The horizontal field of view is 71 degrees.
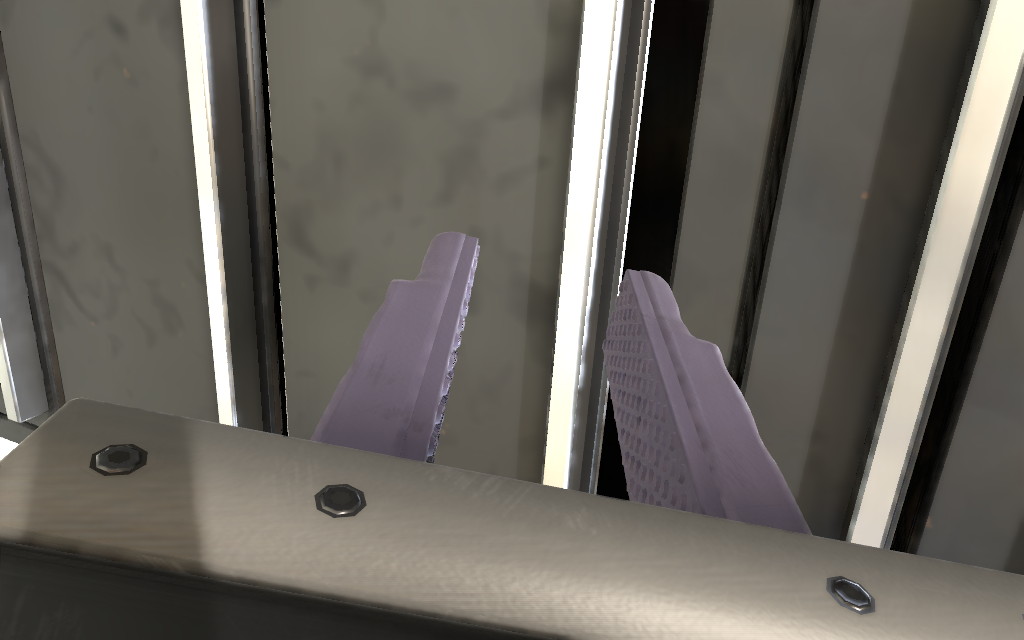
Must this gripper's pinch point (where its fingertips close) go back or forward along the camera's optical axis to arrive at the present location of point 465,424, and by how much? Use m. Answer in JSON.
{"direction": "forward", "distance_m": 0.151}

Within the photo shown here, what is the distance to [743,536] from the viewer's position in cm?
7.5

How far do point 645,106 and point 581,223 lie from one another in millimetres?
312

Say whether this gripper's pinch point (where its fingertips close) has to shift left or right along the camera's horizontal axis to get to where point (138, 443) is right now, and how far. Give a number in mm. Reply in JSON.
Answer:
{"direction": "left", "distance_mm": 44}

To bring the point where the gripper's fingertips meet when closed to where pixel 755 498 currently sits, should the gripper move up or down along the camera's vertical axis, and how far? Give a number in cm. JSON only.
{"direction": "down", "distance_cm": 3.1}

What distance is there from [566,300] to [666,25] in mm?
329

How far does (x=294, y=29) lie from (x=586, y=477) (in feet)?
0.764

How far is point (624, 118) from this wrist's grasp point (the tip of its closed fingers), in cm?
10.9

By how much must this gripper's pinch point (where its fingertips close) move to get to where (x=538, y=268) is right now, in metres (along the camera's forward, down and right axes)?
(0.111, -0.015, 0.003)

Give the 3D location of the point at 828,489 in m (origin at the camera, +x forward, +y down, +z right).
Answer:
(0.275, 0.065, 0.121)

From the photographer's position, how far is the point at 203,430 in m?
0.073

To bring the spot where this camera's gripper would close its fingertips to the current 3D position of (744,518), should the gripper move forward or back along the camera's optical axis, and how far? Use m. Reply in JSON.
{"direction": "back", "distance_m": 0.090}

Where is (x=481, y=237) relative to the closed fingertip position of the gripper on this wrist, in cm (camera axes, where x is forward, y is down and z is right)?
(11.8, -2.8, -2.1)

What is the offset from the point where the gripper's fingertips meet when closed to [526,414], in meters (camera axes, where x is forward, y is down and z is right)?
(0.135, 0.049, -0.001)

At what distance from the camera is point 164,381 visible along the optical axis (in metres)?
0.415

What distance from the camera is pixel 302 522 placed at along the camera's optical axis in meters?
0.064

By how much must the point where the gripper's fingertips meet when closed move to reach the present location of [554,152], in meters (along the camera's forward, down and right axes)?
(0.094, -0.059, 0.009)

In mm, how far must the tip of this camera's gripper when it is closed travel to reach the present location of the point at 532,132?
116

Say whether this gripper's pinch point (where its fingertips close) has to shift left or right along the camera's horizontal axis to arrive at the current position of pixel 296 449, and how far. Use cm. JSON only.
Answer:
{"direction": "left", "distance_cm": 3.0}

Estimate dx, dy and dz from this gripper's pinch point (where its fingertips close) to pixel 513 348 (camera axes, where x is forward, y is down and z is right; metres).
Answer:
(0.128, 0.019, -0.007)
